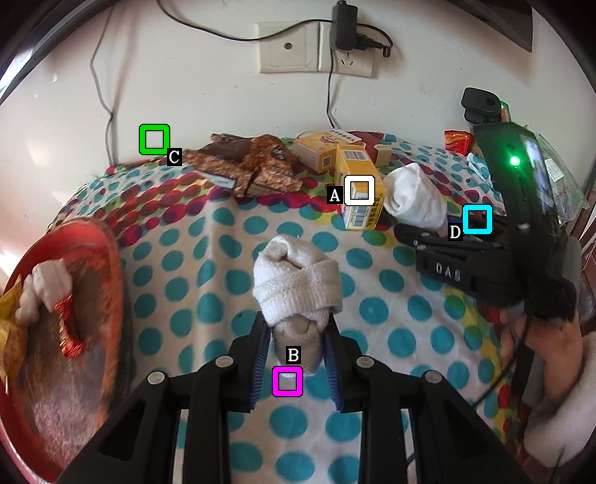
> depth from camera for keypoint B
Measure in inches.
5.4
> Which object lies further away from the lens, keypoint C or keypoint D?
keypoint C
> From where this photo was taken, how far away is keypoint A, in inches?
7.1
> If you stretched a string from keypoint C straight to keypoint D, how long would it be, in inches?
18.2
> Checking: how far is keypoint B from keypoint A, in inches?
6.2
